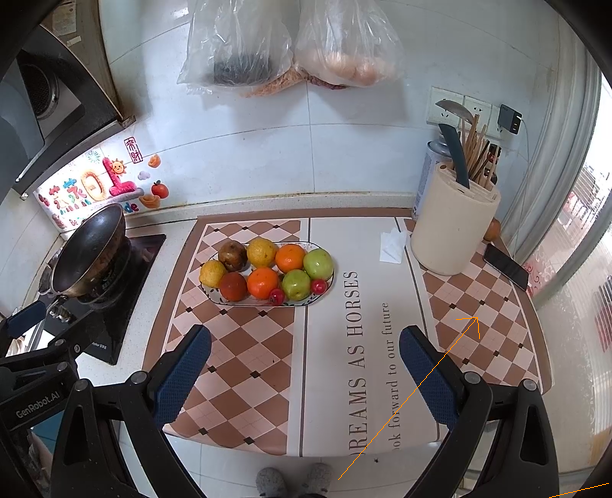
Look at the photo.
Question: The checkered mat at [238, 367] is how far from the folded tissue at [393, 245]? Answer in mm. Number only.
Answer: 401

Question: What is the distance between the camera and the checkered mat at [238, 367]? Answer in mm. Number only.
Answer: 378

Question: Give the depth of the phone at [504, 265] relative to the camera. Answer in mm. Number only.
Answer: 450

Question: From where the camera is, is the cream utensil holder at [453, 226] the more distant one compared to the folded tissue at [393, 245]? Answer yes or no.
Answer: No.

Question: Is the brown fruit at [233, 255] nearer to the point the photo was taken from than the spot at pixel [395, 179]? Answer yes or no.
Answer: Yes.

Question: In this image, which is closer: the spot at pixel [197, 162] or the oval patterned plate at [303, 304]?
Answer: oval patterned plate at [303, 304]

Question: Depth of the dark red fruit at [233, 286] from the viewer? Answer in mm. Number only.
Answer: 424

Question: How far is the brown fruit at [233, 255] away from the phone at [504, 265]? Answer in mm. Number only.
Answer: 660

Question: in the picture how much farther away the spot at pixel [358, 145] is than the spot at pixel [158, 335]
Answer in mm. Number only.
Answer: 71

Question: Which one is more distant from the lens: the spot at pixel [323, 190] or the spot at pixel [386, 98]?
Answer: spot at pixel [323, 190]

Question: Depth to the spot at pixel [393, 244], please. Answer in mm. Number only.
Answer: 498

